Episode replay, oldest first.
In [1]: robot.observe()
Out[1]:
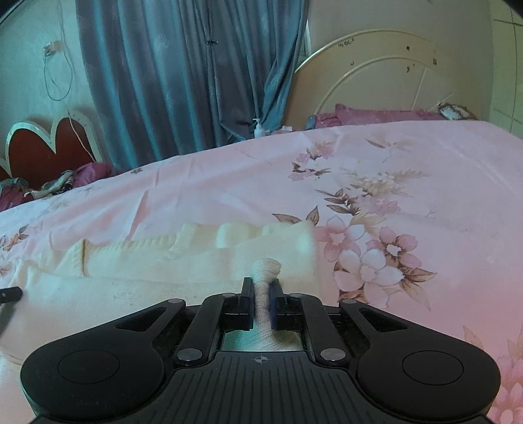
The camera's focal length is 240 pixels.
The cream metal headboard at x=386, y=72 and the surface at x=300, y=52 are 60 cm apart.
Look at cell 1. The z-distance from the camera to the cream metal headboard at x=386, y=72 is 121 cm.
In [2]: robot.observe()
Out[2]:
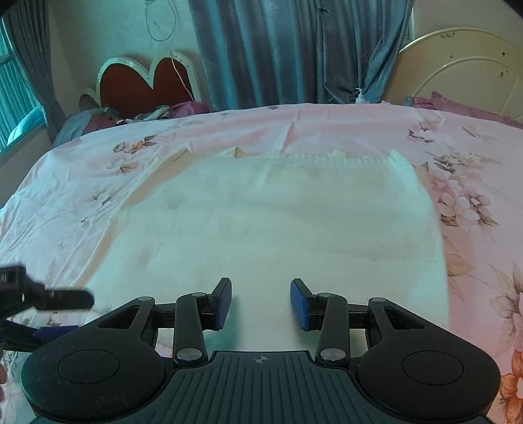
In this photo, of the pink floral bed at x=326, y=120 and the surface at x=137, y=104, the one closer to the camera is the pink floral bed at x=326, y=120.
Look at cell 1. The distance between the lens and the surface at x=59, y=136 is 118 cm.
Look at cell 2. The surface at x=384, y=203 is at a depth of 23 cm.
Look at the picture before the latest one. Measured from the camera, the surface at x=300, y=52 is 113 cm away.
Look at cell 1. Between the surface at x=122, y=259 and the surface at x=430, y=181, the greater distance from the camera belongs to the surface at x=430, y=181.
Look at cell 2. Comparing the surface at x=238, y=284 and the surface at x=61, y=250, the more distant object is the surface at x=61, y=250.
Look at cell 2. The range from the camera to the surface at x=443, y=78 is 98 cm.
